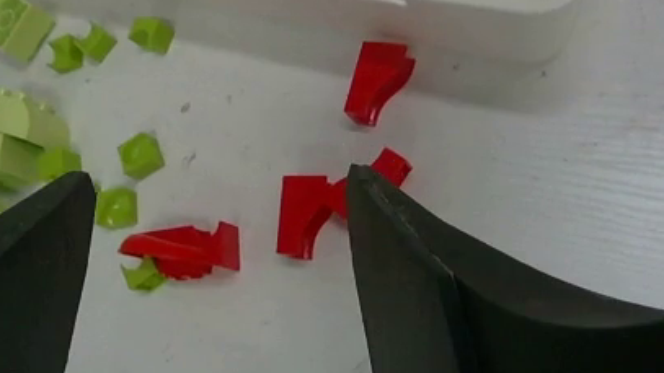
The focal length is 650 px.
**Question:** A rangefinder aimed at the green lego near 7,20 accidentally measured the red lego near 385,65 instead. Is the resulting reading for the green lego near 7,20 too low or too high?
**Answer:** too low

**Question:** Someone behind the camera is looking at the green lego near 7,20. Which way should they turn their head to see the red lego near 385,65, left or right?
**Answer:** right

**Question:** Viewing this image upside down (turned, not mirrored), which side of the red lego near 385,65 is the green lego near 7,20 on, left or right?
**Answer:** right

